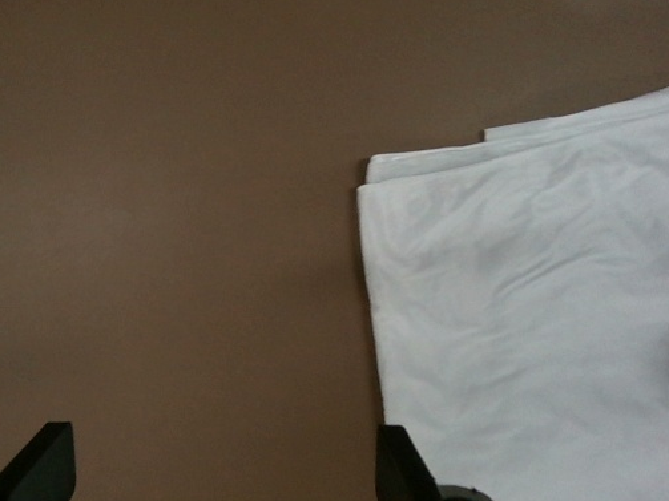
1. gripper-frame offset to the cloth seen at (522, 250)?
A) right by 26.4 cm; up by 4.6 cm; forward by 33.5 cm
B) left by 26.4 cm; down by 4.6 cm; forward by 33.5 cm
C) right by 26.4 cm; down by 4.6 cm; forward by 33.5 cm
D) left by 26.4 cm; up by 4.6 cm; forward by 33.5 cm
A
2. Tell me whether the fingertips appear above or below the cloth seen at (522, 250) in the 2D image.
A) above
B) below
B
